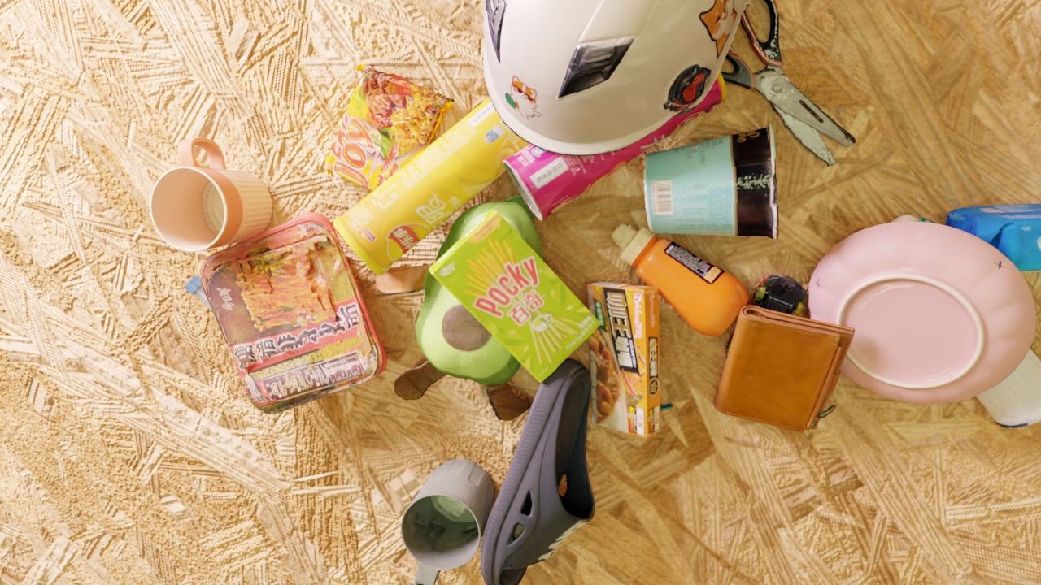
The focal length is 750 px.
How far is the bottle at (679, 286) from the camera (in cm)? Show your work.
Edge pixels: (619, 225), (727, 329)
Real span ≈ 15.3 cm
Apparent span = √((727 − 619)² + (329 − 225)²) = 150 px
Depth = focal length × real span / apparent span = 750 × 15.3 / 150 = 76.5 cm
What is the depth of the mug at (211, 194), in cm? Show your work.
Edge pixels: (149, 205), (273, 205)
Real span ≈ 13.0 cm
Apparent span = 273 − 149 = 124 px
Depth = focal length × real span / apparent span = 750 × 13.0 / 124 = 78.6 cm
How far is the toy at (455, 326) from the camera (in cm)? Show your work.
Edge pixels: (515, 195), (475, 382)
Real span ≈ 19.8 cm
Apparent span = √((515 − 475)² + (382 − 195)²) = 191 px
Depth = focal length × real span / apparent span = 750 × 19.8 / 191 = 77.7 cm
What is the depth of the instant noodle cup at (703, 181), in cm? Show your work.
Edge pixels: (644, 181), (776, 181)
Real span ≈ 12.8 cm
Apparent span = 776 − 644 = 132 px
Depth = focal length × real span / apparent span = 750 × 12.8 / 132 = 72.7 cm
